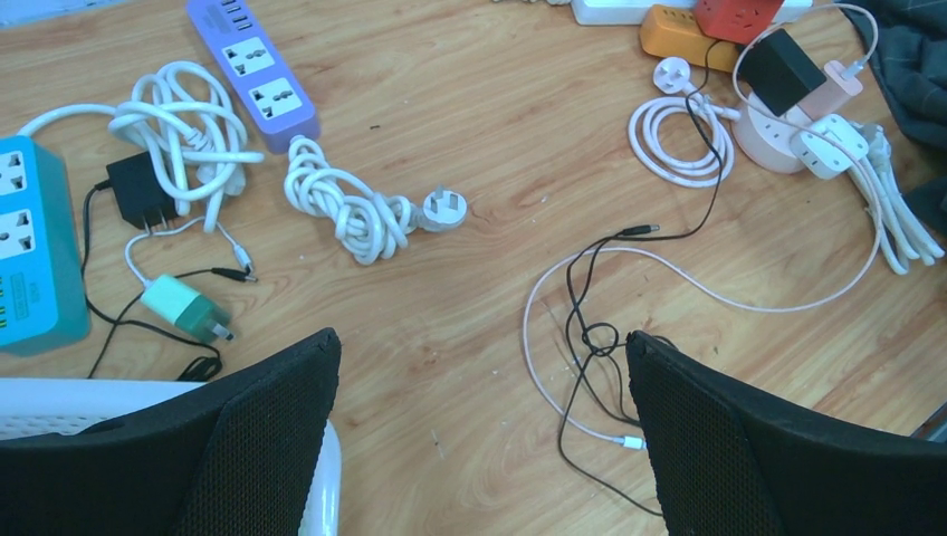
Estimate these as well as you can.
Q: If detections are sorted by top-left-origin y in ascending order, which comes first, the socket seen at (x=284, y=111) or the black plug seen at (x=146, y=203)?
A: the socket
Q: As seen from the camera, a string stretched from the socket to the gripper would run in which direction, right or left?
A: right
Q: Right or left: which direction should I push the black plug to widen its gap from the photo's centre line?
A: left
Q: Should the camera pan right to bring the socket to the centre of the shot?
A: no
